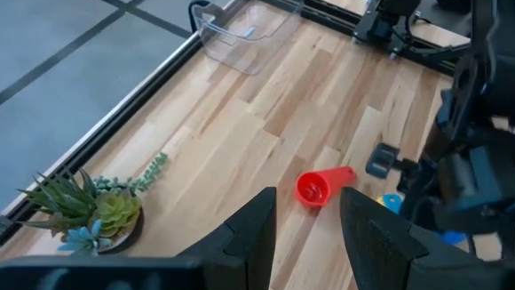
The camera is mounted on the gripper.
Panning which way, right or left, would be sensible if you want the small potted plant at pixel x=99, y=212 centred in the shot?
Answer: left
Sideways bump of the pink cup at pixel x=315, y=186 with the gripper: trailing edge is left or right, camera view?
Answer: left
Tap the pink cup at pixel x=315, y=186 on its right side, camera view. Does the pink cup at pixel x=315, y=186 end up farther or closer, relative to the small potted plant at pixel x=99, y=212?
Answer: closer
